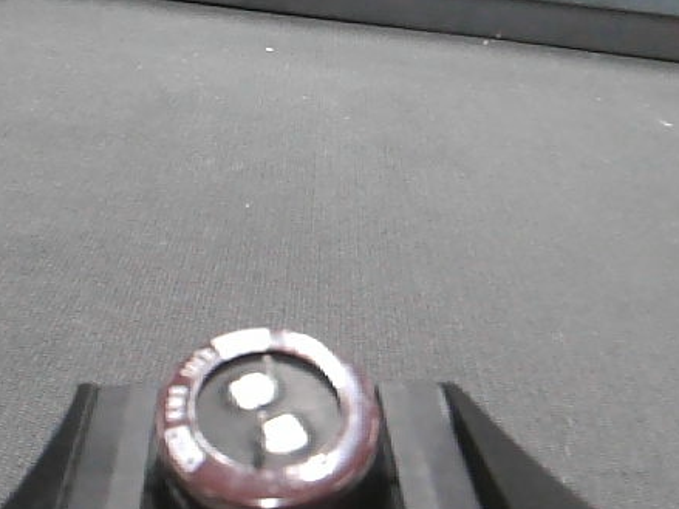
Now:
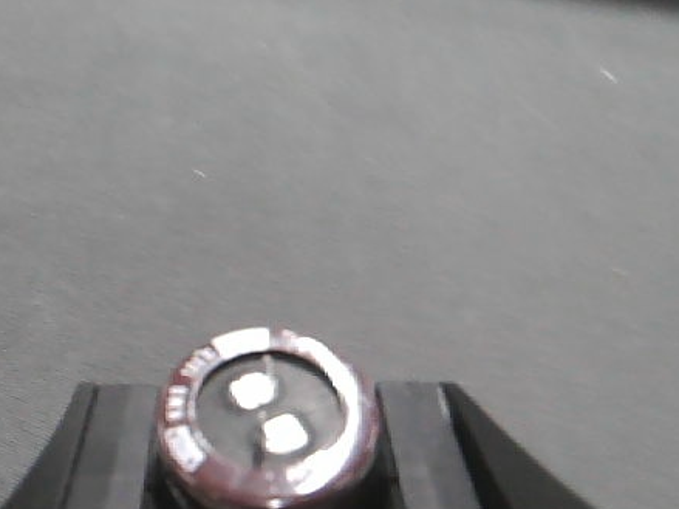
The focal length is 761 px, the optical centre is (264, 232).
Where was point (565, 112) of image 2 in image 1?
[627, 153]
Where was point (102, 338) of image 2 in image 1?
[147, 356]
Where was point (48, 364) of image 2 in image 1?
[88, 381]
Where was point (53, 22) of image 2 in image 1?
[95, 81]
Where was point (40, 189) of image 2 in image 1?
[81, 220]
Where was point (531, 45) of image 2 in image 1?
[580, 98]
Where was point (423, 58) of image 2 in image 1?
[470, 109]
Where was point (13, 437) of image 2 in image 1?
hidden
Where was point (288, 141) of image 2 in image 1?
[338, 179]
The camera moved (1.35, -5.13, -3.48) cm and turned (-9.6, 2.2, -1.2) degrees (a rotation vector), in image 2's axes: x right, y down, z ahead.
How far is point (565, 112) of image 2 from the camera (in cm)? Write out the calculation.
Match in image 1: (627, 153)
Lens distortion: small
Without the rotation = (627, 153) rotated by (9.6, -2.2, 1.2) degrees = (605, 31)
Disparity in y = 31 - 112 = -81 px
Pixels from centre = 31 - 232 = -201 px
Depth = (focal length * move down - pixels from centre * move ahead) / disparity = (761 * (-5.13) - (-201) * (-3.48)) / (-81) = (-3903.93 - 699.48) / (-81) = -4603.41 / (-81) = 56.8 cm
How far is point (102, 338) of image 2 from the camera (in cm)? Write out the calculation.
Match in image 1: (147, 356)
Lens distortion: small
Without the rotation = (147, 356) rotated by (9.6, -2.2, 1.2) degrees = (117, 225)
Disparity in y = 225 - 338 = -113 px
Pixels from centre = 225 - 232 = -7 px
Depth = (focal length * move down - pixels from centre * move ahead) / disparity = (761 * (-5.13) - (-7) * (-3.48)) / (-113) = (-3903.93 - 24.36) / (-113) = -3928.29 / (-113) = 34.8 cm
